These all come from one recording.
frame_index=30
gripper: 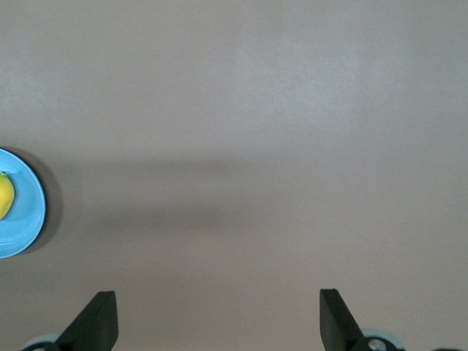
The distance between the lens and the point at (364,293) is 61.0 cm.
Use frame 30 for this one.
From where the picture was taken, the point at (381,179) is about 57.7 cm away.
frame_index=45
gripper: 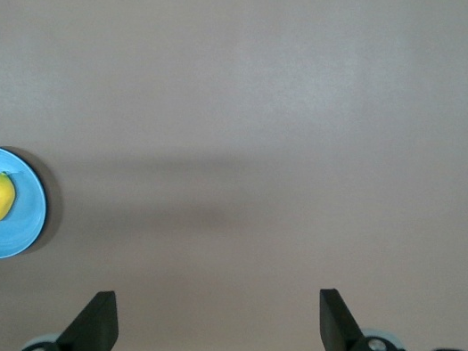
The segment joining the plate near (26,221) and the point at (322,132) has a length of 53.5 cm.
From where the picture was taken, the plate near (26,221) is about 61.2 cm away.
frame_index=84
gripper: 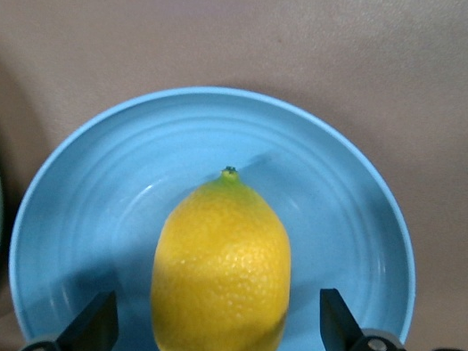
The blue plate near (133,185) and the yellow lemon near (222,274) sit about 7.6 cm from each other.
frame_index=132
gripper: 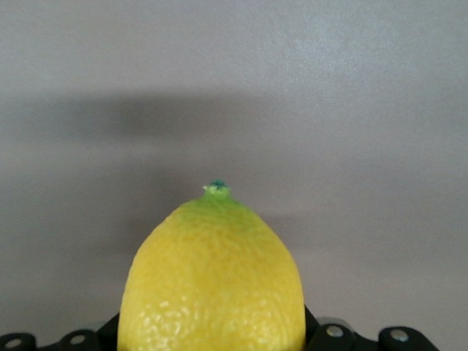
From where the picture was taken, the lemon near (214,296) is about 9.2 cm away.
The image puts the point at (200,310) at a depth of 9.1 cm.
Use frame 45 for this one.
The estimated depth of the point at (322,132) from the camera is 56.9 cm.
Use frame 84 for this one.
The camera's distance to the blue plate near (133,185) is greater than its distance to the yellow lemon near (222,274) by 5.1 cm.
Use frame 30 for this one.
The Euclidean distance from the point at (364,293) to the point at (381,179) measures 20.7 cm.
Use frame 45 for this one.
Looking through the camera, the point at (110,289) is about 63.5 cm away.
